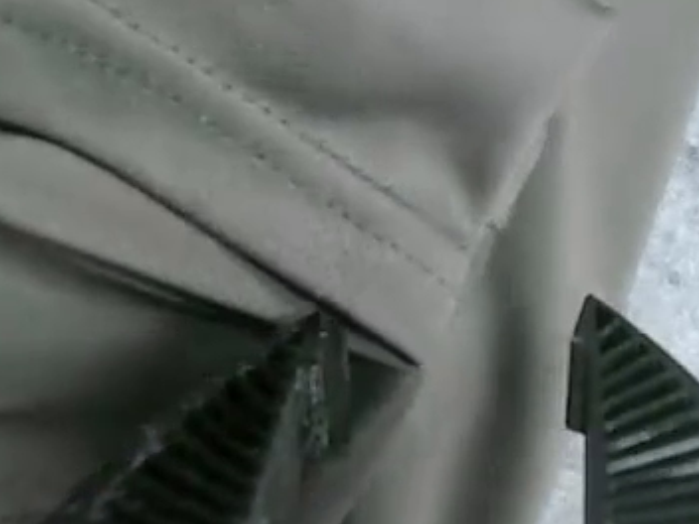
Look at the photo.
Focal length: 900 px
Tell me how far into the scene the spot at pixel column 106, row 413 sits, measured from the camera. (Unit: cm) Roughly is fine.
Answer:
13cm
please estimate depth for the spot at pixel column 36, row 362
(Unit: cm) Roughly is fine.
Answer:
12cm
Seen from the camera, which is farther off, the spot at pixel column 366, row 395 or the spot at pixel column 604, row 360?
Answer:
the spot at pixel column 366, row 395
